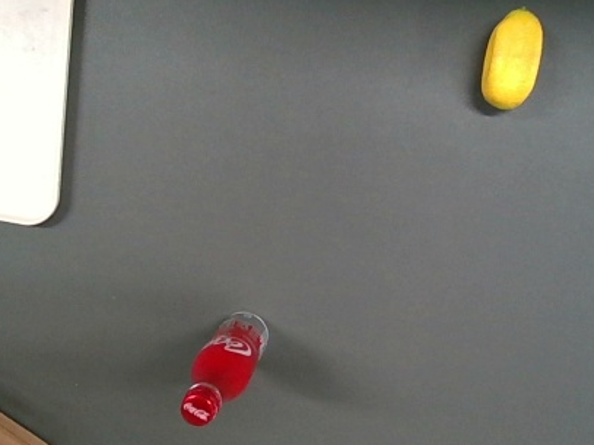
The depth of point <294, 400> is 0.615 m.
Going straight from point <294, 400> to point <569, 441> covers 0.311 m.
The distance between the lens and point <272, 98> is 0.580 m.
